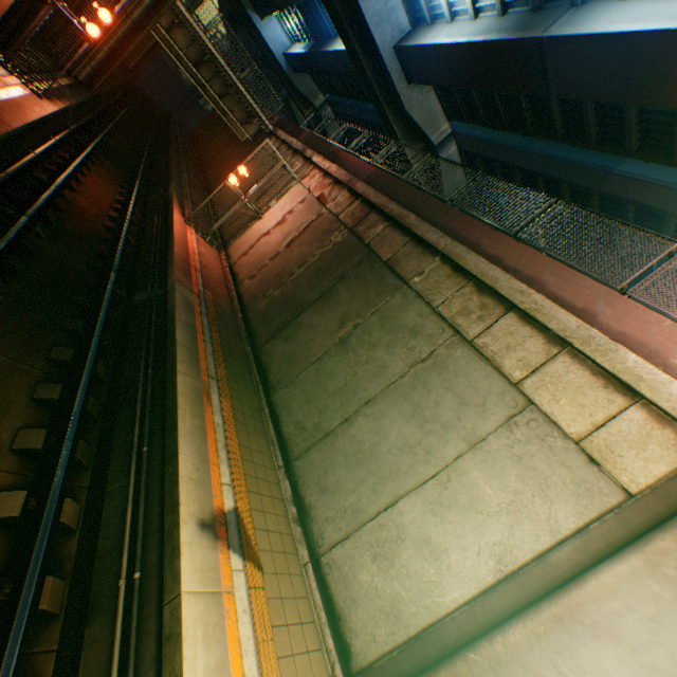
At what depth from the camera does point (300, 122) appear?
55.5 meters

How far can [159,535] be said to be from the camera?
482 centimetres

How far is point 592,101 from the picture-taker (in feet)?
37.6

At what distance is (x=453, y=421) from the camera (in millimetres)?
6020

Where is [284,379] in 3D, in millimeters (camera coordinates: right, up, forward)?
(-1469, -1098, 9125)

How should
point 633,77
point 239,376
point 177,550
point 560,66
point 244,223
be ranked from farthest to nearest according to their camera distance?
point 244,223 > point 560,66 > point 633,77 > point 239,376 > point 177,550

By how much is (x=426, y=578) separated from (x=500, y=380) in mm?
3340

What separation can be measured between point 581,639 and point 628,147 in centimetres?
1695

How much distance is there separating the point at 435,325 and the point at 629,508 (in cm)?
422

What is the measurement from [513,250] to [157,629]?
8671 millimetres

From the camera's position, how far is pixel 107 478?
5641 millimetres

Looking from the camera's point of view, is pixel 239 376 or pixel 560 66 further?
pixel 560 66

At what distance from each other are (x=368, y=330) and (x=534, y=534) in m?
5.05

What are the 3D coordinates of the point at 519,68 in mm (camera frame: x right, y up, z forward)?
(6950, 10355, 12969)

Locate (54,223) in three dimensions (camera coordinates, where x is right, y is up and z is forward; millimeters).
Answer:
(-7650, 3091, 9117)

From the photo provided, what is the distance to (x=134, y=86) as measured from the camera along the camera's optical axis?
39875 mm

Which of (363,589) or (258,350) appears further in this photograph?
(258,350)

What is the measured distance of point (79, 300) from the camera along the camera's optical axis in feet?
25.5

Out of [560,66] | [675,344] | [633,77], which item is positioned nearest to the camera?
[675,344]

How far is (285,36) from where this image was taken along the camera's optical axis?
121 feet

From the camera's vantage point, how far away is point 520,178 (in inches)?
821

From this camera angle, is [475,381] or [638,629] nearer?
[638,629]

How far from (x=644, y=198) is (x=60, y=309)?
838 inches
